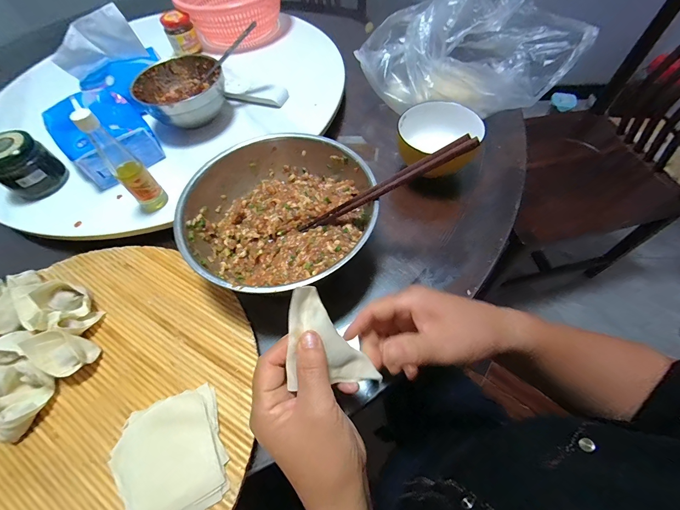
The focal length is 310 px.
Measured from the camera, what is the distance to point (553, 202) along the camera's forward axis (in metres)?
1.12

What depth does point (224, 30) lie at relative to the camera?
2.121 feet

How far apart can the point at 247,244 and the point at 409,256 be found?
20.4 cm

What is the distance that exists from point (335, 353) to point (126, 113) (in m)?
0.50

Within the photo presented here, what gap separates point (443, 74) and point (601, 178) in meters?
0.87

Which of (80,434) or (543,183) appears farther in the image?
(543,183)

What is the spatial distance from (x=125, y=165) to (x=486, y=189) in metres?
0.48

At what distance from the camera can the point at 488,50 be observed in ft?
1.87

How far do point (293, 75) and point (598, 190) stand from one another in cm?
102.1

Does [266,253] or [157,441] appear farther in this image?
[266,253]

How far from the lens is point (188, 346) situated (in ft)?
1.10

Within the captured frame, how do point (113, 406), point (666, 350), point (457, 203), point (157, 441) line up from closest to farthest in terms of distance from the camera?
point (157, 441)
point (113, 406)
point (457, 203)
point (666, 350)

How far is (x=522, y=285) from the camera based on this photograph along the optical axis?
1.16 meters

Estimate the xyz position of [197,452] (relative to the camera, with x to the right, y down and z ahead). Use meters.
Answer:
(-0.127, 0.176, 0.273)

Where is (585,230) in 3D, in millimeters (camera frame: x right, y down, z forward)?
(878, -87, 1094)

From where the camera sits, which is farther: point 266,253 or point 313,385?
point 266,253

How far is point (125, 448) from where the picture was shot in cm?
28.0

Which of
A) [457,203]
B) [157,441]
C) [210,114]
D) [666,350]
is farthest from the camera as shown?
[666,350]

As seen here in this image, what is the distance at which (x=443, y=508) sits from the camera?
30.8cm

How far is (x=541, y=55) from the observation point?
52.8 centimetres

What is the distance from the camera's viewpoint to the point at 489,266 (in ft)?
1.25

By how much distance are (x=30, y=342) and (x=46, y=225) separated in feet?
0.64

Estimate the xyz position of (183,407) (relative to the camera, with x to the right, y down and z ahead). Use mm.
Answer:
(-150, 146, 295)
